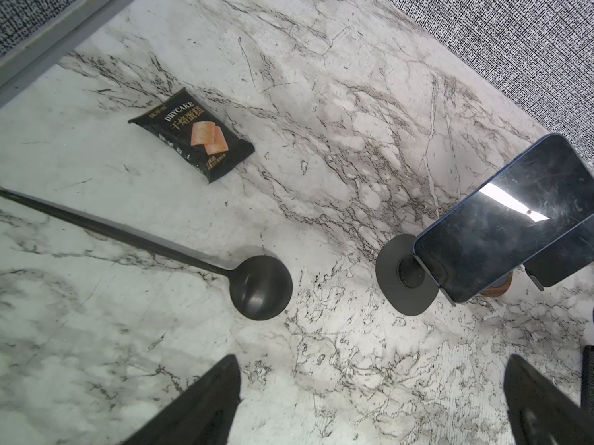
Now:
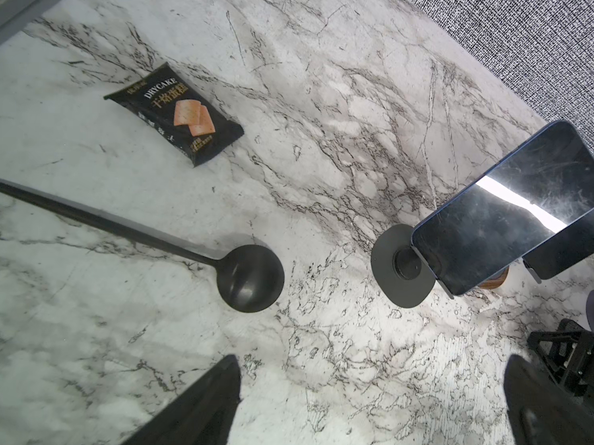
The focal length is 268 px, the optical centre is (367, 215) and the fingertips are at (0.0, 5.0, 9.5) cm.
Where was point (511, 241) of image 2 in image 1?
[510, 250]
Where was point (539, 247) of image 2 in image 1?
[540, 255]
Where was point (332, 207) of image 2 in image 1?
[337, 218]
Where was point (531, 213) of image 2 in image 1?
[528, 222]
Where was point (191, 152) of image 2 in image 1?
[206, 170]
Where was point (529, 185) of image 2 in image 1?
[525, 195]
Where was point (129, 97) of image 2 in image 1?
[150, 120]
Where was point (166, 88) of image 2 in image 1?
[184, 111]
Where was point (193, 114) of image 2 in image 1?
[208, 135]
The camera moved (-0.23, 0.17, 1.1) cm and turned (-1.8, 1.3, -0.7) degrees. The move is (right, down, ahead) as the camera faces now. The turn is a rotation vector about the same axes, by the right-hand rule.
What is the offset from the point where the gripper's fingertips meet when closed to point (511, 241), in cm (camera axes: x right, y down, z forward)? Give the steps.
In image 1: (510, 250)
Lens distortion: small
Without the rotation = (510, 250) rotated by (1.8, -1.3, 0.7) degrees = (501, 243)
Disparity in x = 501 - 511 = -10 px
Pixels from centre = 501 - 367 = 134 px
Depth = (focal length * move right - pixels from centre * move ahead) / disparity = (268 * (-0.23) - 134 * 1.1) / (-10) = (-61.64 - 147.4) / (-10) = -209.04 / (-10) = 20.9 cm
Right of the camera = (x - centre x) * depth / focal length = (511 - 367) * 20.9 / 268 = 11.2 cm
Down from the camera = (y - centre y) * depth / focal length = (241 - 215) * 20.9 / 268 = 2.0 cm
Offset = (right, down, depth) - fingertips = (11.2, 2.0, 20.9) - (0.0, 5.0, 9.5) = (11.2, -3.0, 11.4) cm
Between the fingers? no
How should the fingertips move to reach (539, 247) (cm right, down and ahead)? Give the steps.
In image 1: (540, 255)
Lens distortion: small
Without the rotation = (540, 255) rotated by (1.8, -1.3, 0.7) degrees = (530, 248)
Disparity in x = 530 - 539 = -9 px, too small to triangulate
Depth ~ 28.2 cm
Right of the camera ~ 18.2 cm
Down from the camera ~ 3.1 cm
Offset = (right, down, depth) - fingertips = (18.2, 3.1, 28.2) - (0.0, 5.0, 9.5) = (18.2, -1.9, 18.7) cm
Between the fingers? no
